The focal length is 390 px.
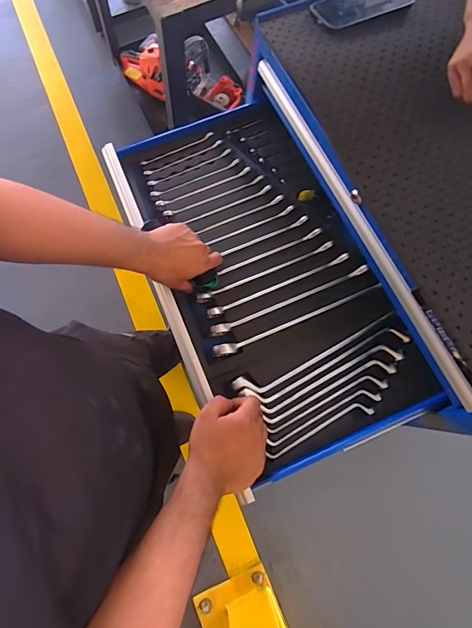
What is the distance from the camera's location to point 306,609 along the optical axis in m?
1.435

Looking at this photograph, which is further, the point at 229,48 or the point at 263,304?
the point at 229,48

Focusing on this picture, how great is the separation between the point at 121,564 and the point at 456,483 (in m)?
1.546

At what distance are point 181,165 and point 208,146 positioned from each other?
6.4cm

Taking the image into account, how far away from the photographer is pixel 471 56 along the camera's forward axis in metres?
0.484

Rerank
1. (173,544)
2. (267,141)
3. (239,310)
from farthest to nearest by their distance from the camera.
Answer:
(267,141) > (239,310) > (173,544)

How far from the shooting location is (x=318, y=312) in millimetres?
646

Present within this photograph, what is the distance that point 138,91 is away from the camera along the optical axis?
1.610 metres

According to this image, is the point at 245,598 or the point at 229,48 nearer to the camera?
the point at 245,598

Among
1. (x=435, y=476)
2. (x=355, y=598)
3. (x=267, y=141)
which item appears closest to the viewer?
(x=267, y=141)

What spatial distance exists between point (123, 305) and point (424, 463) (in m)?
1.305

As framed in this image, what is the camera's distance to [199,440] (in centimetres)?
52.3

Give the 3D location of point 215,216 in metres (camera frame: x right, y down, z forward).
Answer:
(-0.040, -0.177, 0.670)

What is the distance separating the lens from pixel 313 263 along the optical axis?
2.168 feet

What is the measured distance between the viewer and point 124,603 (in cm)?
39.3

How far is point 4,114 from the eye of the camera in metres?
1.624

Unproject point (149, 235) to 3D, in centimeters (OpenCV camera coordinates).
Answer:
(-12.7, -11.7, 54.2)

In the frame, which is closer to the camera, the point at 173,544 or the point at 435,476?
the point at 173,544

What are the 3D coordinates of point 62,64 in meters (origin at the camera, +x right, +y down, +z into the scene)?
(-0.867, -1.252, 1.692)

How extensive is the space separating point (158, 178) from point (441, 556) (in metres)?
1.571

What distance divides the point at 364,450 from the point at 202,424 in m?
1.424

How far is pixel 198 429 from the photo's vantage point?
0.530 m

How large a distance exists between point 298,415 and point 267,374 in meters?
0.071
